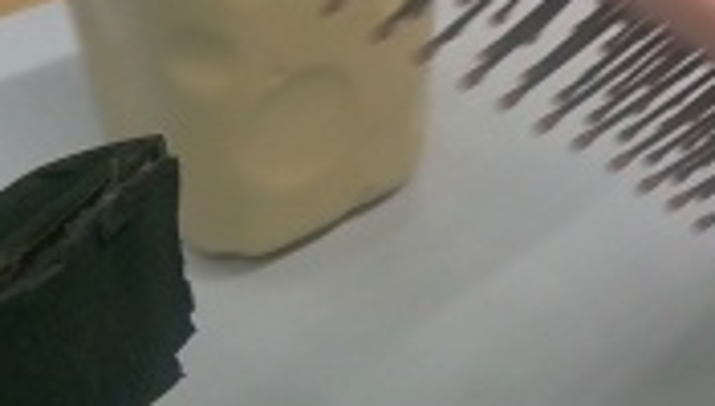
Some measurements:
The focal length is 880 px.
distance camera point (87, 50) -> Approx. 263 millimeters.
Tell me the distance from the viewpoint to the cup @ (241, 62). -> Approx. 215 millimeters.
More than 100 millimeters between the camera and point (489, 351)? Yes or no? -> Yes.
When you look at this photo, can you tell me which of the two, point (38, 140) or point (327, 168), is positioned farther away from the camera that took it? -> Point (38, 140).
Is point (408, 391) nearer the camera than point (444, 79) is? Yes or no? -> Yes.
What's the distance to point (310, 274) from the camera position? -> Approx. 270 millimeters.
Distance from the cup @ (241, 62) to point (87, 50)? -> Approx. 68 millimeters.
